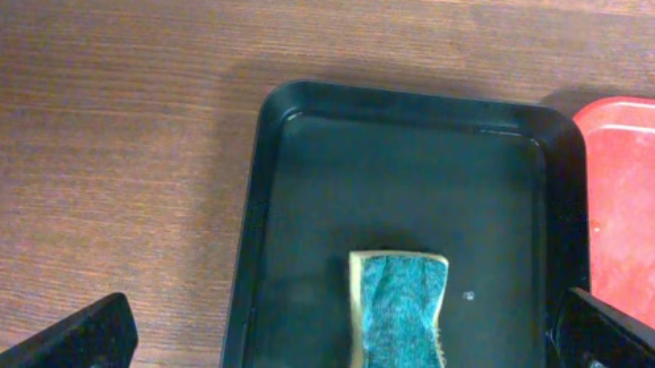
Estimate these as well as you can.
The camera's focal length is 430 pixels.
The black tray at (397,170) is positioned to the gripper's right.
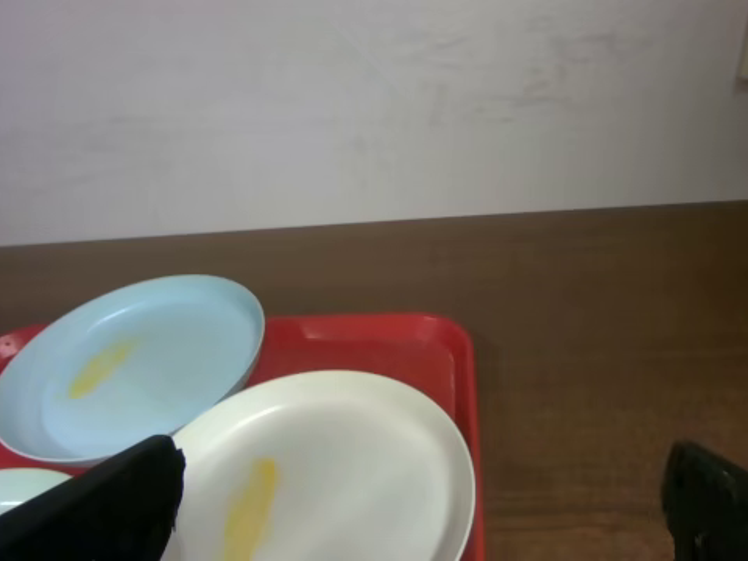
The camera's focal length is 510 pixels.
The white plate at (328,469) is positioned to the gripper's left.
